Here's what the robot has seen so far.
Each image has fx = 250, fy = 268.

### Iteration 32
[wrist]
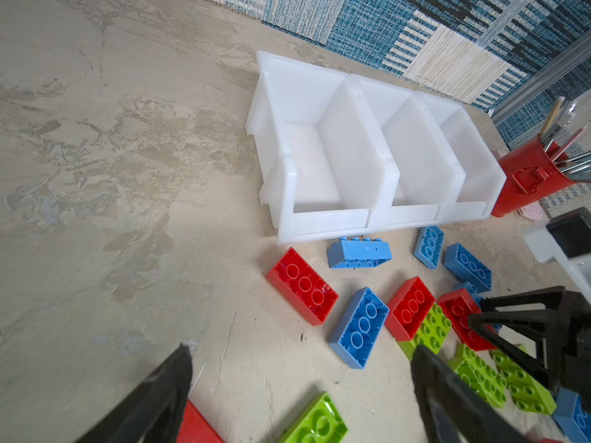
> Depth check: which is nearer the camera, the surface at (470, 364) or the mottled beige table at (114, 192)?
The mottled beige table at (114, 192), I think.
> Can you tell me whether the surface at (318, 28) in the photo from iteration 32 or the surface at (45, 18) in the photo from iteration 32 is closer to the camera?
The surface at (45, 18) in the photo from iteration 32 sits closer.
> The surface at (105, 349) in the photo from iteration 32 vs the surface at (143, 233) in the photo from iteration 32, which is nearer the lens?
Looks like the surface at (105, 349) in the photo from iteration 32.

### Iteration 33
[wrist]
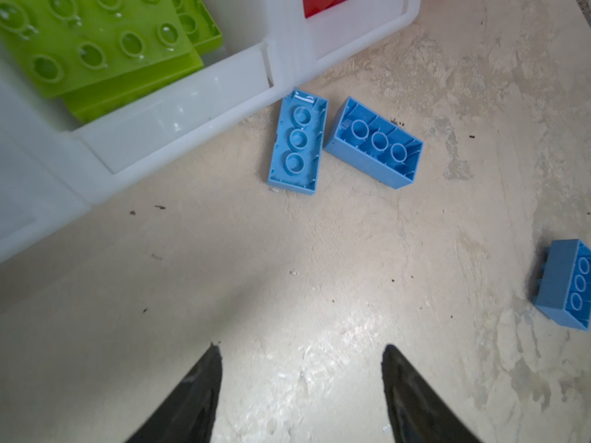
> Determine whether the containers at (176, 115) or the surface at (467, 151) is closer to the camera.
The nearer one is the containers at (176, 115).
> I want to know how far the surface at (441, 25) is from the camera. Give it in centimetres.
Estimated at 22.9 cm.
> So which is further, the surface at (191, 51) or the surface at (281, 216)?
The surface at (281, 216), by depth.
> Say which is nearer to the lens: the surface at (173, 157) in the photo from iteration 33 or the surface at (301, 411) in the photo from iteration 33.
The closer one is the surface at (173, 157) in the photo from iteration 33.

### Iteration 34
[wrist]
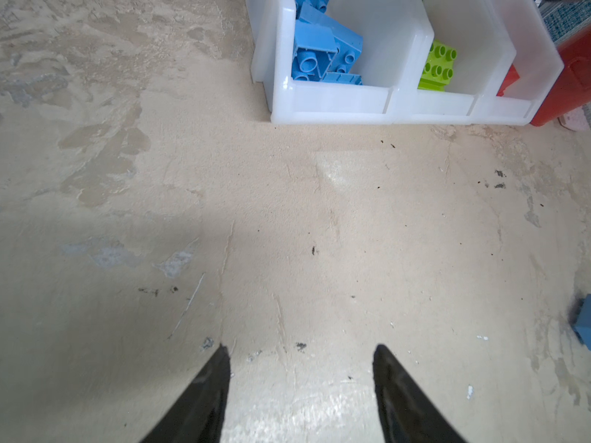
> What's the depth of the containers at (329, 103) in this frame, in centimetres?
Approximately 19.0 cm.
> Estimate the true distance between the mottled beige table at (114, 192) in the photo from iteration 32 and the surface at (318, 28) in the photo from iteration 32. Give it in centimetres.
Straight line: 45.1 cm.
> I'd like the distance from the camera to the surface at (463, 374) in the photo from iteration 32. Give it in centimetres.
The depth is 25.9 cm.
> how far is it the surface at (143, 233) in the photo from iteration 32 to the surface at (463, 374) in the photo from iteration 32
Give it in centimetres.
I get 33.9 cm.
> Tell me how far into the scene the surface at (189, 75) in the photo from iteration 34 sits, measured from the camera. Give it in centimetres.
19.7 cm or so.
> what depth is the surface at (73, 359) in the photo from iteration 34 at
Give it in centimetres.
Its depth is about 13.7 cm.
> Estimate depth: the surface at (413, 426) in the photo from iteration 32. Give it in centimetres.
Maybe 23.9 cm.
